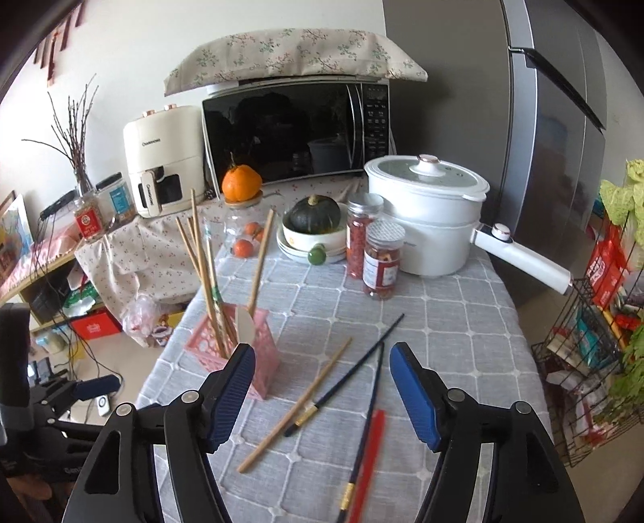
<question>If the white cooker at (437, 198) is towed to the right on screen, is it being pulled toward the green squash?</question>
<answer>no</answer>
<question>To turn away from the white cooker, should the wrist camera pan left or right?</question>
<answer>left</answer>
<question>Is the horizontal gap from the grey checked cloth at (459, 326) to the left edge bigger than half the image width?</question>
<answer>yes</answer>
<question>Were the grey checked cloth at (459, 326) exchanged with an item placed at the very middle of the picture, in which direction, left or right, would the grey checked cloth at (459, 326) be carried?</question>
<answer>left</answer>
